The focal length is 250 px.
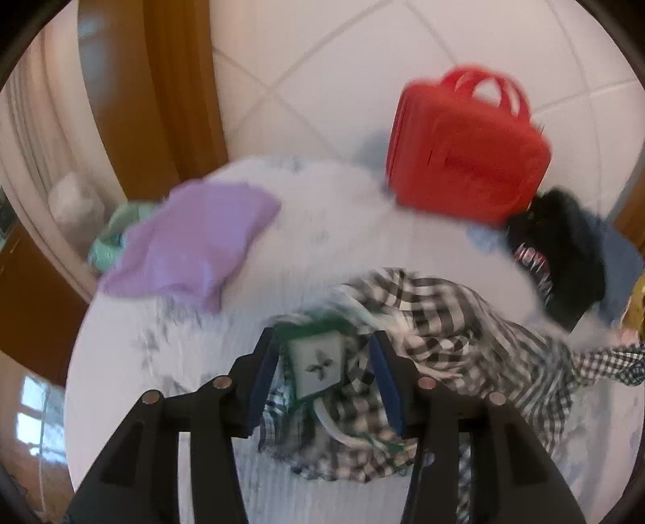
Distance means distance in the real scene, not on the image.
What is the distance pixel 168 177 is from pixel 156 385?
0.57 metres

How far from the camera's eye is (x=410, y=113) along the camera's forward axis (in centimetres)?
30.2

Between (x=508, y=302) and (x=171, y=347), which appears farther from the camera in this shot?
(x=508, y=302)

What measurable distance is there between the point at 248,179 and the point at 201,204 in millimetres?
137

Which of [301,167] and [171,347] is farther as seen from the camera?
[301,167]

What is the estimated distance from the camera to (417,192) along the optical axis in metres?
0.40

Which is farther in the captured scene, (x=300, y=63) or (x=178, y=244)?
(x=300, y=63)

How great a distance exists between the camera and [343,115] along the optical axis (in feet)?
1.79

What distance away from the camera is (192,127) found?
49.2 centimetres

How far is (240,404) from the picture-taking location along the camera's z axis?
6.7cm

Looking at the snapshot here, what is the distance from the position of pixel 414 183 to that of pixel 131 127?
27.66 inches

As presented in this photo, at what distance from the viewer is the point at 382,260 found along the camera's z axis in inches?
14.56

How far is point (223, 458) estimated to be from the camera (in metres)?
0.04

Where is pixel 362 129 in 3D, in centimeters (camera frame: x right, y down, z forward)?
(10.8, -37.1, 56.9)

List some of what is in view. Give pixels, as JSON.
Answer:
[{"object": "green-edged tag", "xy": [317, 365]}, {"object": "checked garment", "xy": [452, 335]}]

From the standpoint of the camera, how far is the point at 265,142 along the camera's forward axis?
632mm

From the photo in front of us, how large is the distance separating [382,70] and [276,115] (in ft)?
1.00

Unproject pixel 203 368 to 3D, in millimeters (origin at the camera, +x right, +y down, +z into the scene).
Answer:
(-144, 118, 263)
